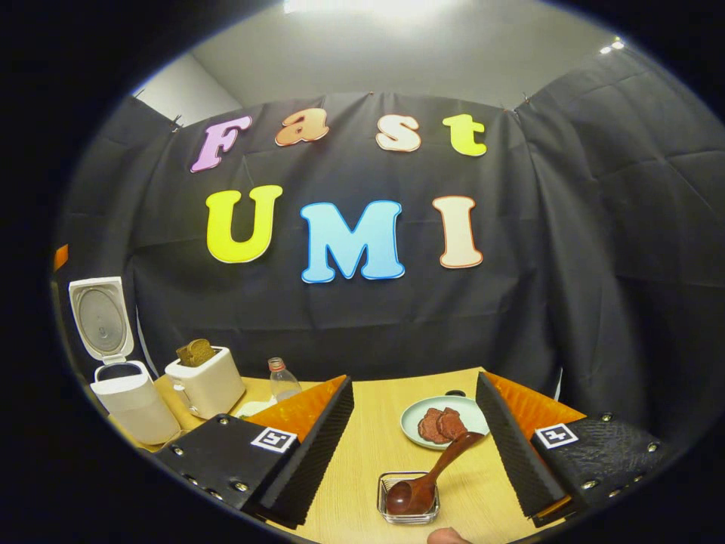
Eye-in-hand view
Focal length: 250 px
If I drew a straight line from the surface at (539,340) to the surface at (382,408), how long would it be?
0.584 meters
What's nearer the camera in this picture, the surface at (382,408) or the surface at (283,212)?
the surface at (382,408)
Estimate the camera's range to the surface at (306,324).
0.781 meters
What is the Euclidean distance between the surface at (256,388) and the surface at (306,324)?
0.302 meters
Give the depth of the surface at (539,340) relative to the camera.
0.634 meters
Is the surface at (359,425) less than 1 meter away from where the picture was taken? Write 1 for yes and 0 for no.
1
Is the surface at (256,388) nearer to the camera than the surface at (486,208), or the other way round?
the surface at (256,388)
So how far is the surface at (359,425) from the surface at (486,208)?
0.875 meters
